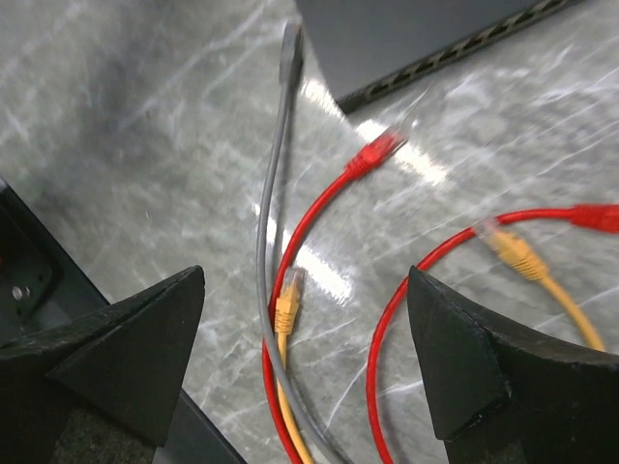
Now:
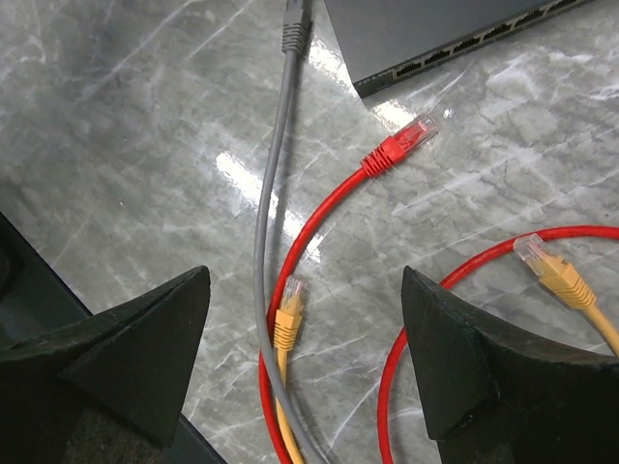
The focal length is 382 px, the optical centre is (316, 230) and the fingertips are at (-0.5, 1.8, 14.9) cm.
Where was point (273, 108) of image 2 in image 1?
[272, 128]
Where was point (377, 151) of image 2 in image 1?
[357, 157]
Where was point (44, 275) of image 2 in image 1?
[79, 282]
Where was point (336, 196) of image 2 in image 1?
[325, 197]
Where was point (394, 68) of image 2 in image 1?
[366, 88]
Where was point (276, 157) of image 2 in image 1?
[274, 167]
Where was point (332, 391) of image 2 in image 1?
[327, 373]
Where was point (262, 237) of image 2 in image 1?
[263, 236]
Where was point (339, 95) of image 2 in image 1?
[326, 115]
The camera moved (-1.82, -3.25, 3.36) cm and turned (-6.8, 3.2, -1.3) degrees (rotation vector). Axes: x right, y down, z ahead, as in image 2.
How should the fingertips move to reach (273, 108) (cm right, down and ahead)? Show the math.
Match in image 1: (272, 128)
Lens distortion: small
Corrected for the turn = (272, 128) rotated by (6.8, -3.2, 1.3) degrees = (251, 75)
Shift in y = 75 - 108 = -33 px
Pixels from centre = 75 - 230 = -155 px
Depth = (focal length · move down - pixels from centre · move ahead) / shift = (382 · (-3.25) - (-155) · 3.36) / (-33) = (-1241.5 - (-520.8)) / (-33) = -720.7 / (-33) = 21.8 cm
Right of the camera = (x - centre x) · depth / focal length = (273 - 316) · 21.8 / 382 = -2.5 cm
Down from the camera = (y - centre y) · depth / focal length = (108 - 230) · 21.8 / 382 = -7.0 cm
From the fingertips = (right, down, depth) - fingertips = (-2.5, -7.0, 21.8) - (-0.5, 1.8, 14.9) = (-2.0, -8.8, 6.9) cm
Between the fingers? no
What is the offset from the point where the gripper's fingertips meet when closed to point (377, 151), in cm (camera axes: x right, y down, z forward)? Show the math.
Match in image 1: (357, 157)
Lens distortion: small
Corrected for the turn = (357, 157) rotated by (6.8, -3.2, 1.3) degrees = (339, 110)
Shift in y = 110 - 151 = -41 px
Pixels from centre = 110 - 230 = -120 px
Depth = (focal length · move down - pixels from centre · move ahead) / shift = (382 · (-3.25) - (-120) · 3.36) / (-41) = (-1241.5 - (-403.2)) / (-41) = -838.3 / (-41) = 20.4 cm
Right of the camera = (x - centre x) · depth / focal length = (377 - 316) · 20.4 / 382 = 3.3 cm
Down from the camera = (y - centre y) · depth / focal length = (151 - 230) · 20.4 / 382 = -4.2 cm
From the fingertips = (right, down, depth) - fingertips = (3.3, -4.2, 20.4) - (-0.5, 1.8, 14.9) = (3.8, -6.0, 5.5) cm
Between the fingers? no
